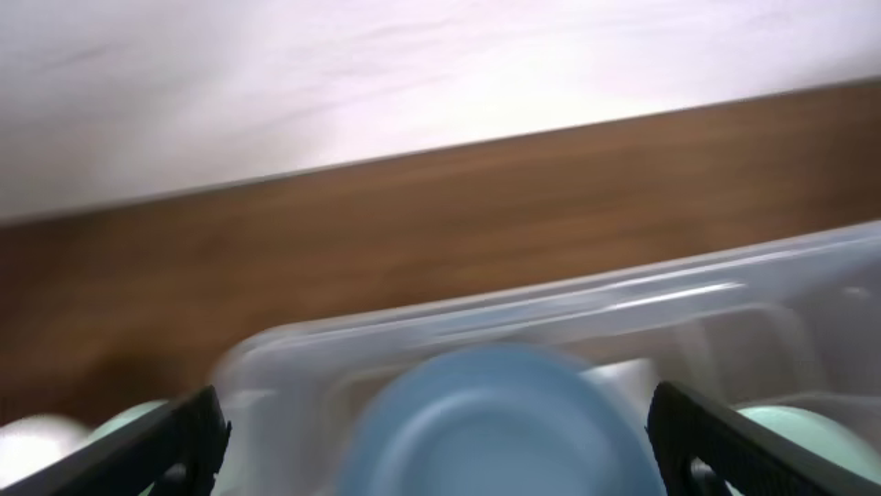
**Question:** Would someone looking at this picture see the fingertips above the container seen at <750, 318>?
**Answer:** no

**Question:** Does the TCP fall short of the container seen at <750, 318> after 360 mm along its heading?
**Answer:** no

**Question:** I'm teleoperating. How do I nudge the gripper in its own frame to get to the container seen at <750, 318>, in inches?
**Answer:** right: 9.4 in, down: 5.0 in, forward: 8.4 in

